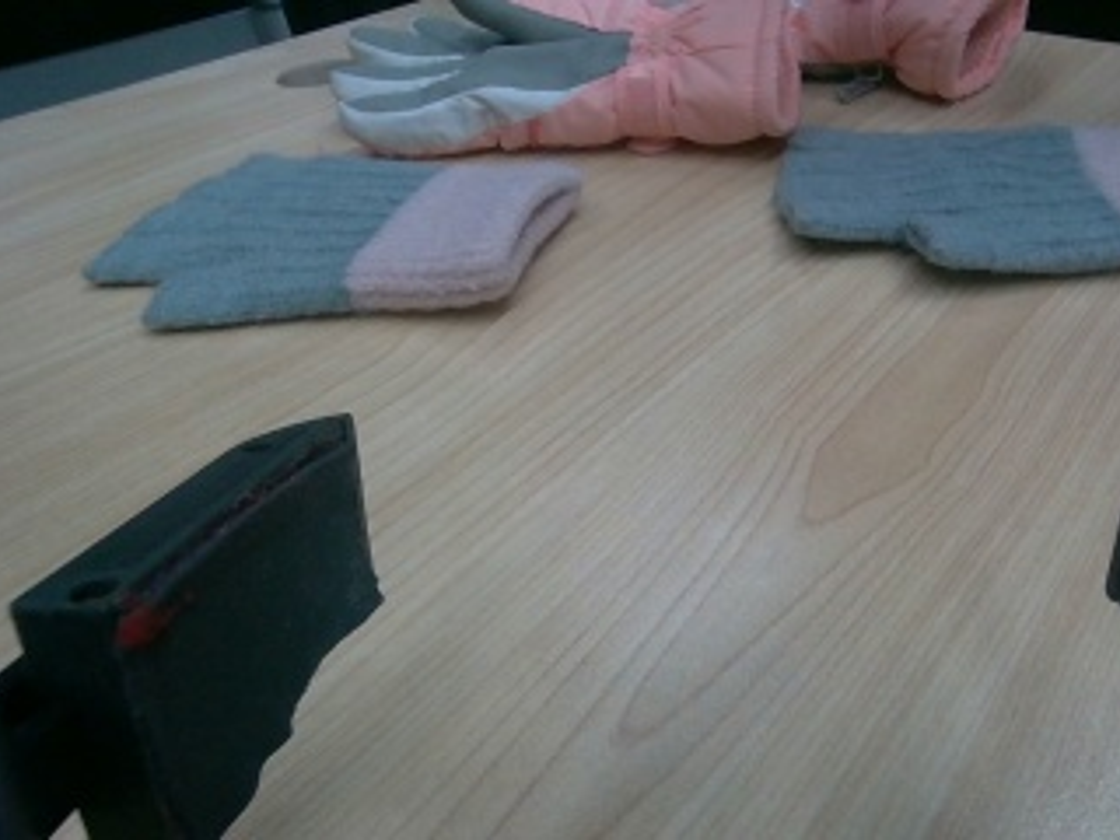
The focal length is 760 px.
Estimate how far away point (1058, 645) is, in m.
0.139
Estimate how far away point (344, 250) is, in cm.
24.3
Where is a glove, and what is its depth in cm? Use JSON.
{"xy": [327, 236], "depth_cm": 25.2}
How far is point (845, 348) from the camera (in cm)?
20.9
